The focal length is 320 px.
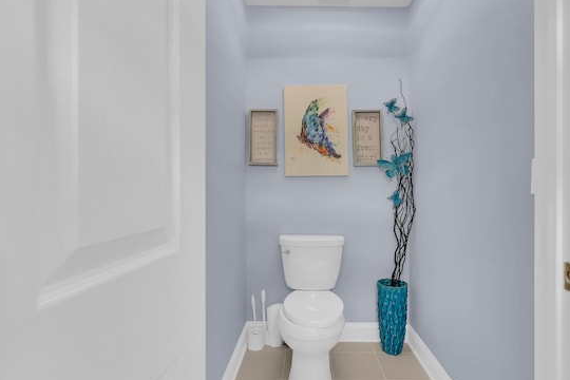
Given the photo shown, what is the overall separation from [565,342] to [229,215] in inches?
58.7

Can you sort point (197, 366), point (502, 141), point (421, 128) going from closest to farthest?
point (197, 366) < point (502, 141) < point (421, 128)

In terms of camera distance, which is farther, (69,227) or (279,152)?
(279,152)

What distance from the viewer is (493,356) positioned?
1.22 m

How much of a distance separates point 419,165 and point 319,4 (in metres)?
1.34

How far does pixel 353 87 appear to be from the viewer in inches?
91.4

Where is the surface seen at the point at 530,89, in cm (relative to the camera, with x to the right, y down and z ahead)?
(84, -34, 105)

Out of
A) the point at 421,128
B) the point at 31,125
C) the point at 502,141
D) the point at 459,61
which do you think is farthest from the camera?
the point at 421,128

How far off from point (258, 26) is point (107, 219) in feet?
7.57

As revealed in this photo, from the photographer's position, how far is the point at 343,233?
7.57 ft

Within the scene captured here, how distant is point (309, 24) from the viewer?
2311 mm

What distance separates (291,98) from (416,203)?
115cm

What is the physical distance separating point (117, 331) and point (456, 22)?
1880mm

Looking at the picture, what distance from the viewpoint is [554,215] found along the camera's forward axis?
68 centimetres

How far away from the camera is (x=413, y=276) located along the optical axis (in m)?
2.17

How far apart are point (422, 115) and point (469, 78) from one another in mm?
586

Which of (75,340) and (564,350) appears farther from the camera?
(564,350)

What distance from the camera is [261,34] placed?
2.34 metres

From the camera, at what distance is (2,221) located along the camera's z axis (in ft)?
0.87

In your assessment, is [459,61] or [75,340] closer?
[75,340]

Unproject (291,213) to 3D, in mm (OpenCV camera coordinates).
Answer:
(54, 172, 2332)

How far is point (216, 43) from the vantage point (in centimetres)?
157

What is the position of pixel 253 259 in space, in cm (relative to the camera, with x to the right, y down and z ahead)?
(-22, 50, 233)
